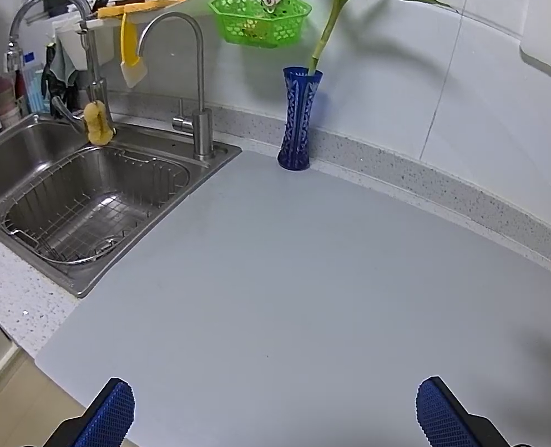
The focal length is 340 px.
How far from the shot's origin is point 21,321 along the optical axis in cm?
32.2

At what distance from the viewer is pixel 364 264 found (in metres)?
0.434

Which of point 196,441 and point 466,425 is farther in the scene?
point 196,441

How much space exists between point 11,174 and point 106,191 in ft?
1.364

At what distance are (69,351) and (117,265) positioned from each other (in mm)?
130

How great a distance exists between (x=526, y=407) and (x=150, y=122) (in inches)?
34.33

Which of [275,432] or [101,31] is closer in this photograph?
[275,432]

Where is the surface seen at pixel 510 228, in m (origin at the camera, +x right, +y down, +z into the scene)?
(0.418, -0.010, 0.509)

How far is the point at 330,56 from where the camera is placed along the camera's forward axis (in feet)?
1.699

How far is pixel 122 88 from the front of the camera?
74.6cm

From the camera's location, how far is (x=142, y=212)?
0.690 metres

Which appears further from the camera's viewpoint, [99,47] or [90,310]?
[99,47]

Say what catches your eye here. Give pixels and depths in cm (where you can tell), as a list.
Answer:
- steel double sink (78, 201): 67.1 cm
- blue vase (298, 117): 53.5 cm
- grey countertop (301, 273): 41.3 cm
- green basket (258, 18)

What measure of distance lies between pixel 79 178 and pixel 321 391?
650 millimetres

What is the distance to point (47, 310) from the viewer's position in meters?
0.340

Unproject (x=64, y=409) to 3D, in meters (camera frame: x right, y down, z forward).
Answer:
(-0.778, 0.633, 0.926)

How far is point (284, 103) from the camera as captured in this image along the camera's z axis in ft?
1.999

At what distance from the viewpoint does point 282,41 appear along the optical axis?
46.8cm
